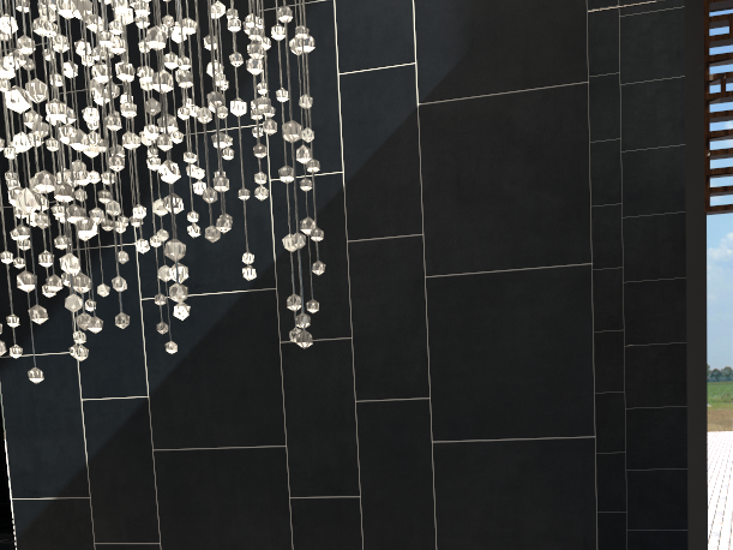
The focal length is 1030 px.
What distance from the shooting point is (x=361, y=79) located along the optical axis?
12.4 ft

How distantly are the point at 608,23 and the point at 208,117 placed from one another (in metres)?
1.55

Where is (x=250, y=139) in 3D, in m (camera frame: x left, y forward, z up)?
(0.40, 3.90, 0.45)

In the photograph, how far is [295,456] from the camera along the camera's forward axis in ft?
12.3

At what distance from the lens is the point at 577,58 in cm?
353

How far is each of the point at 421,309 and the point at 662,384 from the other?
2.80 feet

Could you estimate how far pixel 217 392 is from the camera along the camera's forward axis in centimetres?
387

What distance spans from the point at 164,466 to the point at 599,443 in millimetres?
1639

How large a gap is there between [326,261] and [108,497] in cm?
126

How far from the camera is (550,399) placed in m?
3.44

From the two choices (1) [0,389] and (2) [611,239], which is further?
(1) [0,389]

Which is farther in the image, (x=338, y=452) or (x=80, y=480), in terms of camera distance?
(x=80, y=480)

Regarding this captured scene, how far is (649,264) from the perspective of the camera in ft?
11.1

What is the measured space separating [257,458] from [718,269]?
1720mm

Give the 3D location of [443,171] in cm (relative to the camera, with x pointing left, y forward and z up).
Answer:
(-26, 365, 33)

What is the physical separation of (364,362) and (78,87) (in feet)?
4.88

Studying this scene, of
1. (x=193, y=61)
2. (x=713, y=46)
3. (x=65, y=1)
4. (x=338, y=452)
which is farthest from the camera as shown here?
(x=193, y=61)

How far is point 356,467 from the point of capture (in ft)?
12.0

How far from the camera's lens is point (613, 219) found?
11.3 feet

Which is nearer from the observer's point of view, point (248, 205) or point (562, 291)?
point (562, 291)

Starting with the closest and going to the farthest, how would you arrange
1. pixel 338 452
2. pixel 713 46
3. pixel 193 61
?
pixel 713 46 < pixel 338 452 < pixel 193 61

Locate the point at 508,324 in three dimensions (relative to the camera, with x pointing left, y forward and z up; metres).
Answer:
(-0.47, 3.52, -0.16)

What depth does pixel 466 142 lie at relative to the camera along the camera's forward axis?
11.9 feet
